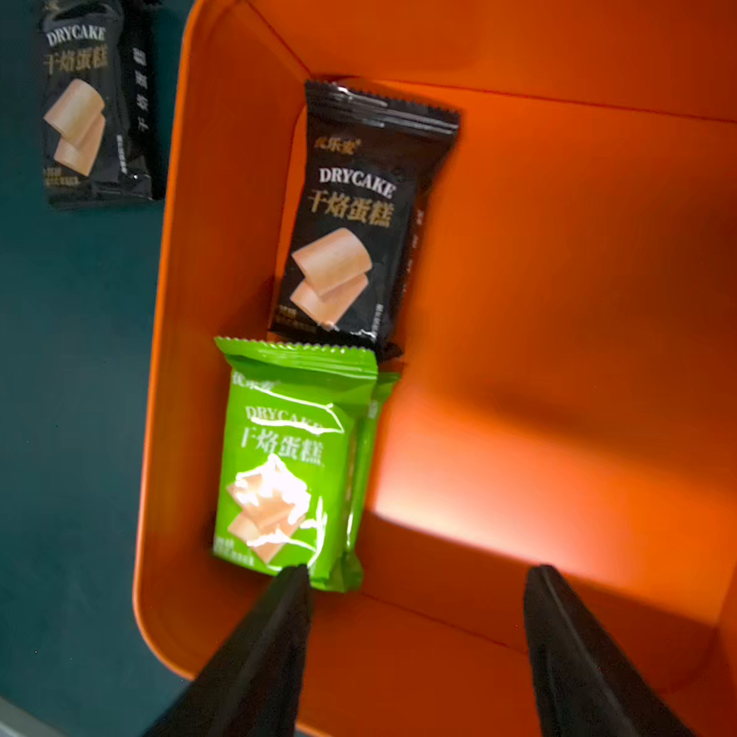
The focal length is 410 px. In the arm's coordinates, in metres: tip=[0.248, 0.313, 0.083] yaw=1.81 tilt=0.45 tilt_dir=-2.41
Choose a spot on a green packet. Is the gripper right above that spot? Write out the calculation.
Green packet: pixel (290, 459)
Going straight down, the gripper lands at: (440, 491)
Offset right in the picture ≈ -0.047 m
Offset up in the picture ≈ 0.017 m
Picture right, in the arm's axes = (cos(yaw), sin(yaw)) = (cos(1.81), sin(1.81)) = (-0.237, 0.972)
Picture up, in the arm's axes = (-sin(yaw), cos(yaw)) = (-0.972, -0.237)
Move = offset right * picture right + offset up * picture up = -0.047 * (-0.237, 0.972) + 0.017 * (-0.972, -0.237) = (-0.005, -0.050) m
Goal = tip + move = (0.248, 0.313) + (-0.005, -0.050) = (0.243, 0.263) m
Distance to move = sqrt((-0.005)^2 + (-0.050)^2) = 0.050 m
Lined up (within 0.02 m)? 0.050 >= 0.02, so no
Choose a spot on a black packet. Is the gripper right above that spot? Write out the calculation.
Black packet: pixel (354, 217)
Going straight down, the gripper lands at: (440, 491)
Offset right in the picture ≈ -0.028 m
Offset up in the picture ≈ 0.094 m
Picture right, in the arm's axes = (cos(yaw), sin(yaw)) = (cos(1.81), sin(1.81)) = (-0.237, 0.972)
Picture up, in the arm's axes = (-sin(yaw), cos(yaw)) = (-0.972, -0.237)
Move = offset right * picture right + offset up * picture up = -0.028 * (-0.237, 0.972) + 0.094 * (-0.972, -0.237) = (-0.085, -0.049) m
Goal = tip + move = (0.248, 0.313) + (-0.085, -0.049) = (0.163, 0.264) m
Distance to move = sqrt((-0.085)^2 + (-0.049)^2) = 0.098 m
Lined up (within 0.02 m)? 0.098 >= 0.02, so no
